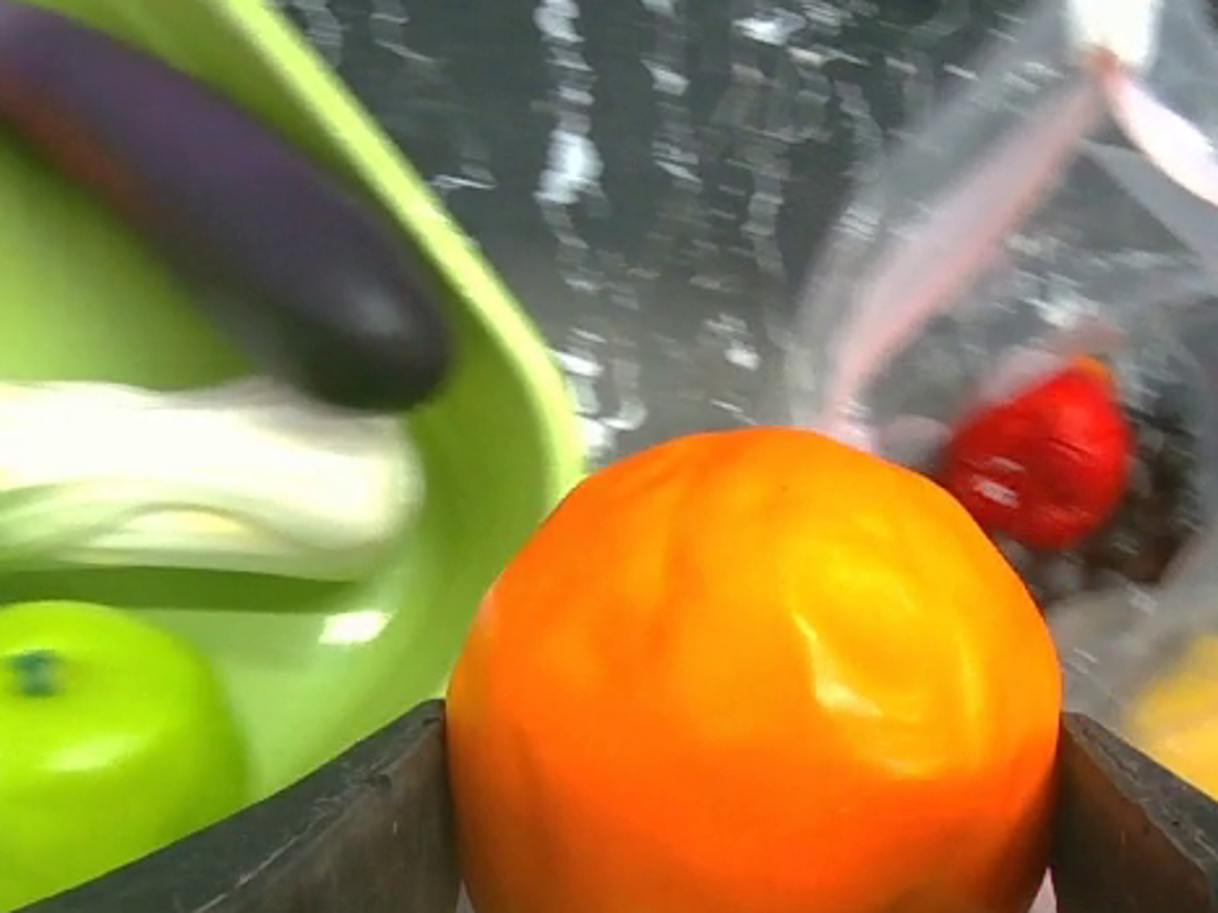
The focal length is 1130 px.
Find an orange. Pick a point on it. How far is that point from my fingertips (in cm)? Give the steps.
Where the fingertips would meet: at (757, 738), depth ≈ 14.9 cm
Orange: at (760, 689), depth ≈ 10.9 cm
Forward = object depth - fingertip depth = 10.9 - 14.9 = -4.0 cm
Right of the fingertips ≈ 0.1 cm
Down from the fingertips ≈ -0.9 cm
Distance = √(forward² + right² + down²) = √((-4.0)² + 0.1² + (-0.9)²) = 4.1 cm
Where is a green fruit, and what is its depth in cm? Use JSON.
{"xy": [45, 760], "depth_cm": 22.1}
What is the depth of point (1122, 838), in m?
0.115
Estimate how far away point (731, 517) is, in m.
0.116
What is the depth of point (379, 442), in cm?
27.9
